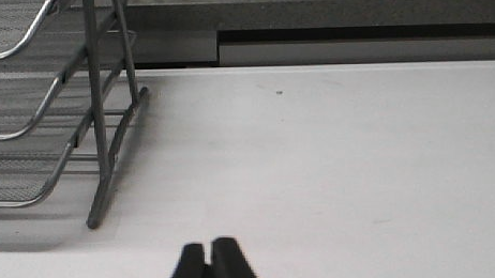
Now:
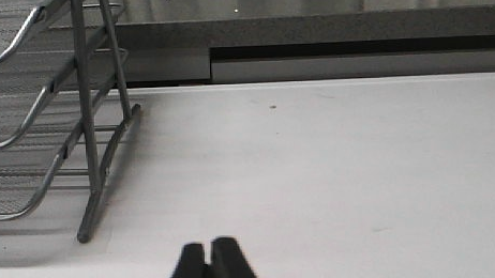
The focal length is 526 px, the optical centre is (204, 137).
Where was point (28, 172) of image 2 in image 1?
[39, 157]
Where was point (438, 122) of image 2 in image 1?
[443, 112]
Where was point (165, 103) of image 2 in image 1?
[173, 86]
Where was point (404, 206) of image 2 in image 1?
[405, 199]
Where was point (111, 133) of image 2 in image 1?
[120, 117]
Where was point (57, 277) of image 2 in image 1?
[68, 262]
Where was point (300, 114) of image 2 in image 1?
[306, 101]
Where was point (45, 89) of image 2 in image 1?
[57, 80]
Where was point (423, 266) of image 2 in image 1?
[422, 260]
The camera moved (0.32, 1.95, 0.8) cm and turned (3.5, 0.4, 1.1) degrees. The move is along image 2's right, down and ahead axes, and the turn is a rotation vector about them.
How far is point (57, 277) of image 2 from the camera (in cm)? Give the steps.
In image 1: (68, 262)
Lens distortion: small
Without the rotation = (68, 262) rotated by (-3.5, -0.4, -1.1) degrees = (65, 299)
Shift in y = 299 − 277 = 22 px
Pixels from centre = 299 − 137 = 162 px
Depth = (focal length × move down − pixels from centre × move ahead) / shift = (526 × 1.95 − 162 × 0.8) / 22 = (1025.7 − 129.6) / 22 = 896.1 / 22 = 40.7 cm
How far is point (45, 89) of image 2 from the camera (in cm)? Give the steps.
In image 1: (57, 80)
Lens distortion: small
Without the rotation = (57, 80) rotated by (-3.5, -0.4, -1.1) degrees = (53, 115)
Shift in y = 115 − 89 = 26 px
Pixels from centre = 115 − 137 = -22 px
Depth = (focal length × move down − pixels from centre × move ahead) / shift = (526 × 1.95 − (-22) × 0.8) / 26 = (1025.7 − (-17.6)) / 26 = 1043.3 / 26 = 40.1 cm
